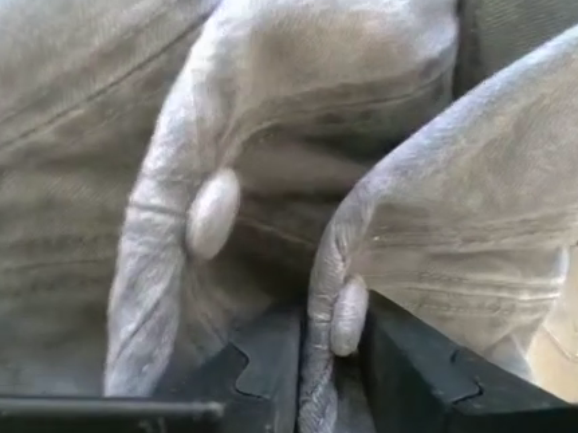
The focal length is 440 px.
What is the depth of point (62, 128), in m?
0.08
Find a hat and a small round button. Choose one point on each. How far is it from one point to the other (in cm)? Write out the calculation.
Hat: at (44, 149), depth ≈ 8.2 cm
Small round button: at (350, 314), depth ≈ 8.7 cm
Difference in the image plane ≈ 6.7 cm
Depth difference = 8.7 − 8.2 = 0.5 cm
Straight-line distance = √(difference in the image plane² + depth difference²) = √(6.7² + 0.5²) = 6.7 cm
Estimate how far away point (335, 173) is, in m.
0.10
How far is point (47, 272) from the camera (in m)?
0.09
